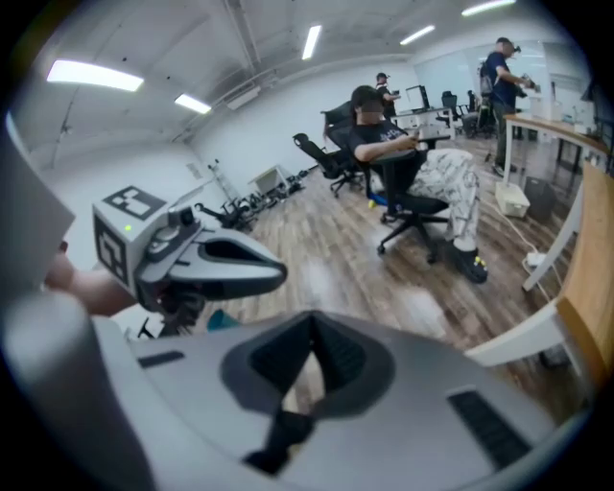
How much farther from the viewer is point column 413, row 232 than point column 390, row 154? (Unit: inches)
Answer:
19.1
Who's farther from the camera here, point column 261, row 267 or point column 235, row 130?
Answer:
point column 235, row 130
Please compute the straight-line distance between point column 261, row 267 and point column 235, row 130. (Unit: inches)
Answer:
196.2
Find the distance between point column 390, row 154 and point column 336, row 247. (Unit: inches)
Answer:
36.4
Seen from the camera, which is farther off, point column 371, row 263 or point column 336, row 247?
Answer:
point column 336, row 247
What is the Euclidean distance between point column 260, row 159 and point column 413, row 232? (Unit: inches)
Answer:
172.0
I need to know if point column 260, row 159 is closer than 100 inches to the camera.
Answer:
No.
